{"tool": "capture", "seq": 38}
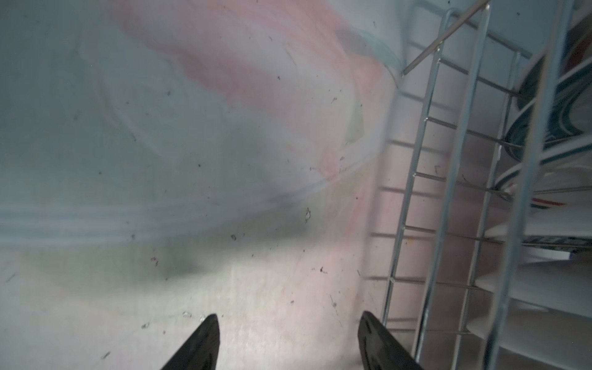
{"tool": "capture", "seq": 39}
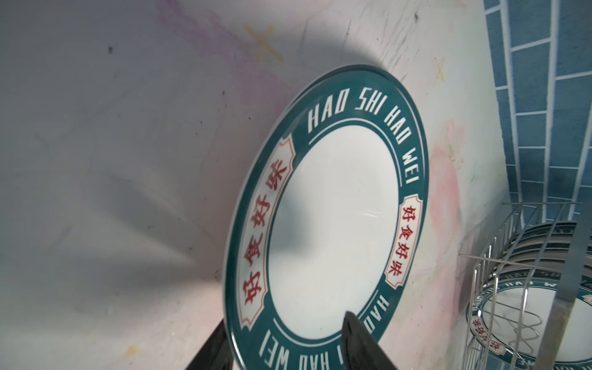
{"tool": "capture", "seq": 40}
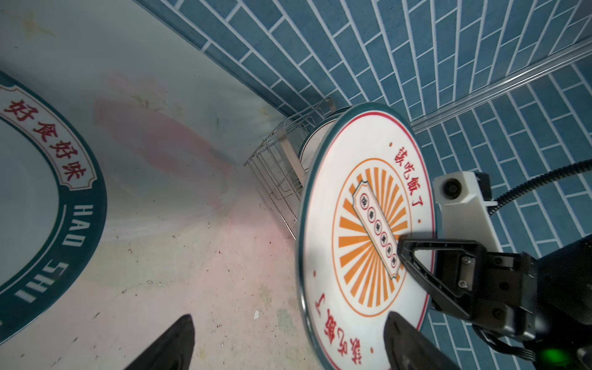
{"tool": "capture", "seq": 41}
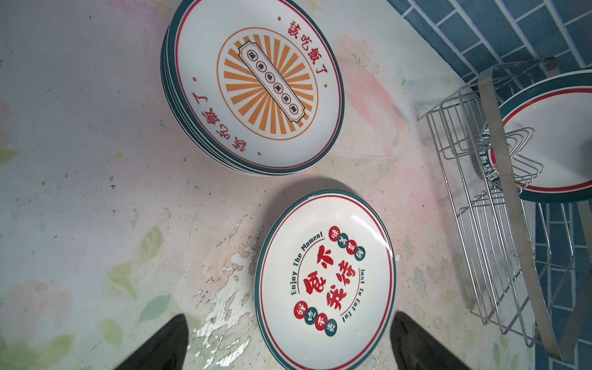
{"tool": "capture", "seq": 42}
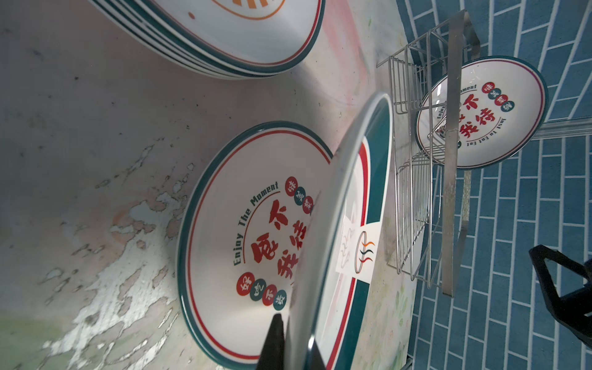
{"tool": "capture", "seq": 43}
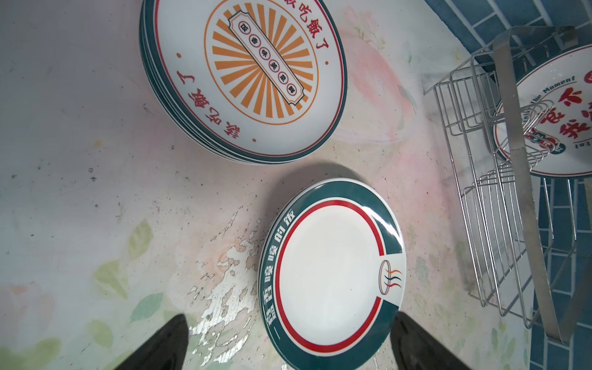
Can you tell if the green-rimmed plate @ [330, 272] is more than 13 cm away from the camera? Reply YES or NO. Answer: YES
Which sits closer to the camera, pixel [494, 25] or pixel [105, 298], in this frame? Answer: pixel [105, 298]
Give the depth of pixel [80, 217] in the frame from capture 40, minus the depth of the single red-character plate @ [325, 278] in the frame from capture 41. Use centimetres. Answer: -10.6 cm
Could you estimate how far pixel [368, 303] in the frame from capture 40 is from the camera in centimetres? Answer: roughly 14.5 cm
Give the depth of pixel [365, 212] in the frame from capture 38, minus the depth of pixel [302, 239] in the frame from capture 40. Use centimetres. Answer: 4.8 cm
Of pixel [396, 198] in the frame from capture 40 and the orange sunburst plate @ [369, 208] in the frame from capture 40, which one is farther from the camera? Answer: pixel [396, 198] in the frame from capture 40
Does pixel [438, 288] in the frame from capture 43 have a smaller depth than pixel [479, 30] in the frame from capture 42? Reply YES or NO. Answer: YES
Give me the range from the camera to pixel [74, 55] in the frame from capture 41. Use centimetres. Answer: roughly 17.5 cm
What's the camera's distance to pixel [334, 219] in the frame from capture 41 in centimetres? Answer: roughly 27.5 cm
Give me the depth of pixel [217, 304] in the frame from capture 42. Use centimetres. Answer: roughly 15.8 cm
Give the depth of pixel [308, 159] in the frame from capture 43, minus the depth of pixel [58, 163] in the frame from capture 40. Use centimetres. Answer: 9.2 cm
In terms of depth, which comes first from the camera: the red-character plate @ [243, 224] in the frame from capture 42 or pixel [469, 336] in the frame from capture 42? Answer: the red-character plate @ [243, 224] in the frame from capture 42
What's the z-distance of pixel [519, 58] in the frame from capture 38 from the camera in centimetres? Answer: roughly 17.1 cm
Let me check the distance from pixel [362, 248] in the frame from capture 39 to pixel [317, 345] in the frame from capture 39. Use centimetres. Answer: roughly 7.4 cm
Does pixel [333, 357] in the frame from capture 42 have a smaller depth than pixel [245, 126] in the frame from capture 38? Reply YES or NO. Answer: NO
